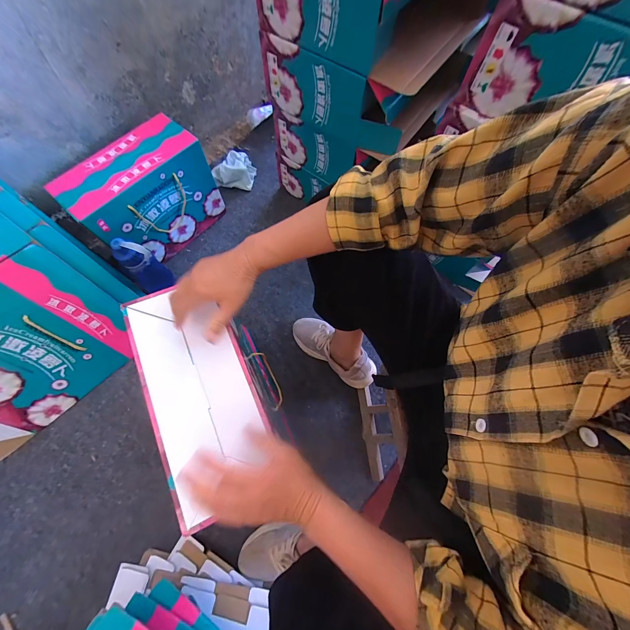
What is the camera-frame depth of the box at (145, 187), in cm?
75.5
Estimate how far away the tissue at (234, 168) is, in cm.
93.9
